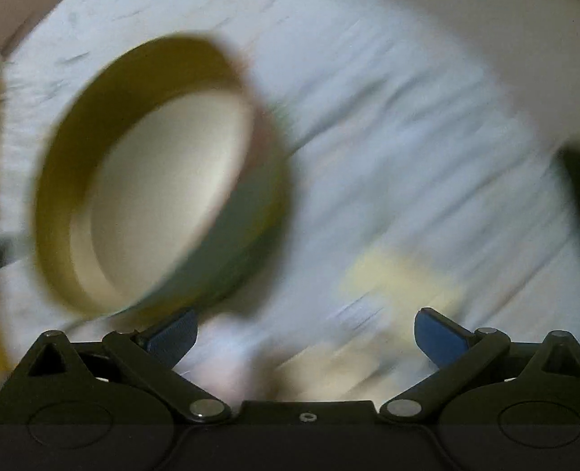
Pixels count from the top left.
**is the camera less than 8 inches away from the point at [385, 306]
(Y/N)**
N.

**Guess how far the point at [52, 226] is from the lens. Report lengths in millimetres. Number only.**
328

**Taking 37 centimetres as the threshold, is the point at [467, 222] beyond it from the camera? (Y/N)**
N.

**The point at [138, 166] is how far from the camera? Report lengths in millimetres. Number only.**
368

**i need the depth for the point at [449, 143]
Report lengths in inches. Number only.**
10.8

